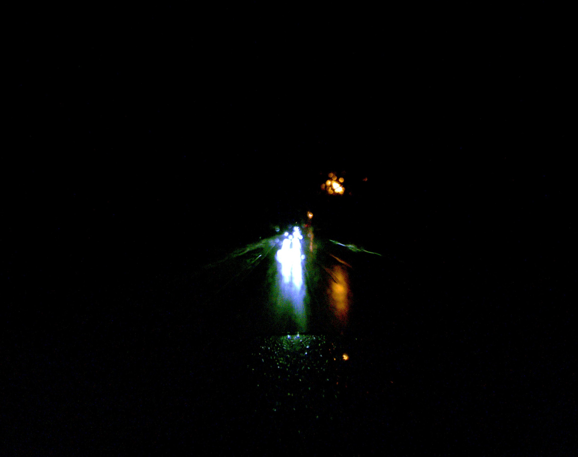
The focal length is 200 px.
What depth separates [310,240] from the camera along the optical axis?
26401mm

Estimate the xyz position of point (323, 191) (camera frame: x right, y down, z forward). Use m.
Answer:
(6.58, -7.82, 40.13)

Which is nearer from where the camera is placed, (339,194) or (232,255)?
(232,255)

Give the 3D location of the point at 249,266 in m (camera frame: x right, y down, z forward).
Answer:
(-1.79, 1.59, 8.97)

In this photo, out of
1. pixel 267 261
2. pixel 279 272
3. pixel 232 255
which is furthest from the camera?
pixel 232 255

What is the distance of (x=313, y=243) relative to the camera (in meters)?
21.5

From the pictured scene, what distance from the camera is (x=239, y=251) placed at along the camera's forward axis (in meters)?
15.7

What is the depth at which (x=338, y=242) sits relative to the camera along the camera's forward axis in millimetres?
20495

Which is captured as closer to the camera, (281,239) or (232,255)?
(232,255)

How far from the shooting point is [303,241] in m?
25.6

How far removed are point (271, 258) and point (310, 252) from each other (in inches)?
129

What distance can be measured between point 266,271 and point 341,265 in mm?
3361

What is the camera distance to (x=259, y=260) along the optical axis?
11486 millimetres

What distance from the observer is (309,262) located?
10223 millimetres

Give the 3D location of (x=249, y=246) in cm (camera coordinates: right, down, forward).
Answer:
(-411, 155, 2046)

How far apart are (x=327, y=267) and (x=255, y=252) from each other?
8.33m

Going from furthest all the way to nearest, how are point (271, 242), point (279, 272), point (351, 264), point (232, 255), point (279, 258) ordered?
point (271, 242), point (232, 255), point (279, 258), point (351, 264), point (279, 272)

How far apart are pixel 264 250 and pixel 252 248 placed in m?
2.04

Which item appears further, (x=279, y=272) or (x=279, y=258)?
(x=279, y=258)

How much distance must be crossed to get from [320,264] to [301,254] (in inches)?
148

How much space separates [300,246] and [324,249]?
3.47m

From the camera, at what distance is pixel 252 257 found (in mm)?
12095

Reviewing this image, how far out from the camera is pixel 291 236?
33244mm
